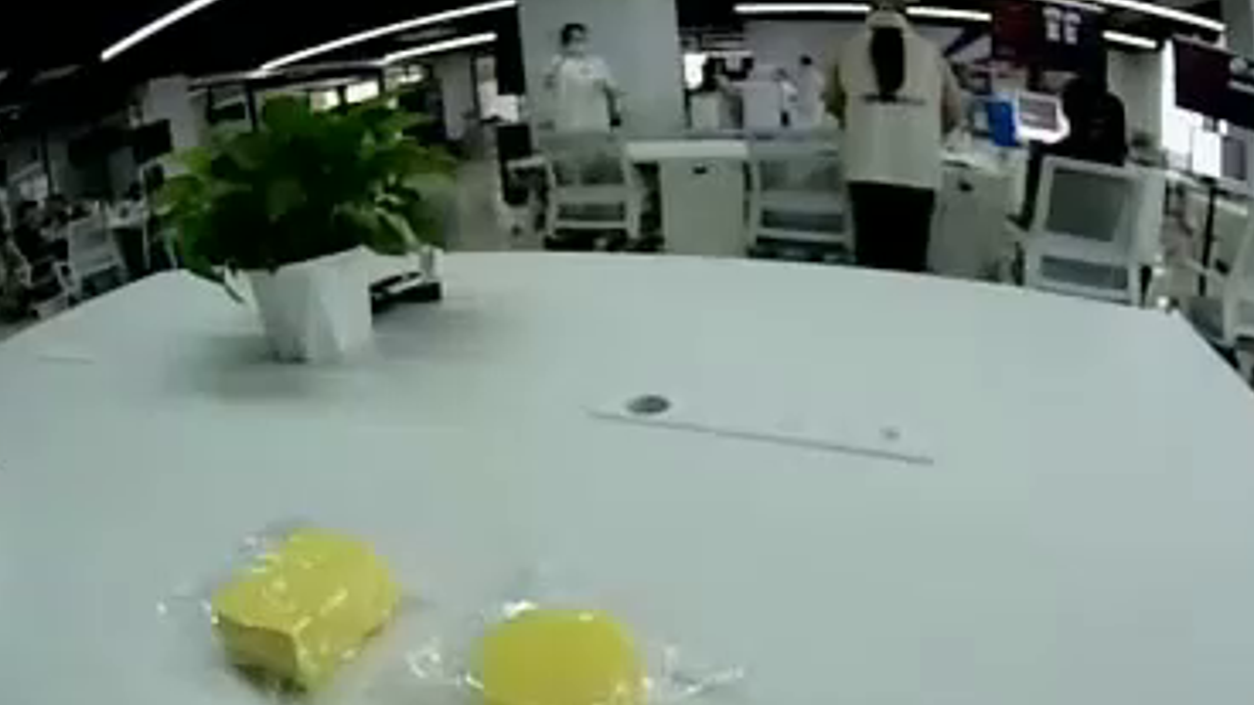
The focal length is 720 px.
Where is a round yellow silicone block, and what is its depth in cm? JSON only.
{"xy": [557, 669], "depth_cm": 30.5}
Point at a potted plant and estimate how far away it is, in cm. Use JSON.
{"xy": [277, 202], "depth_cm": 70.4}
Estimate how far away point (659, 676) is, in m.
0.346
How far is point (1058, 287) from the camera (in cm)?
206.8
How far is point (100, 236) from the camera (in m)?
4.950
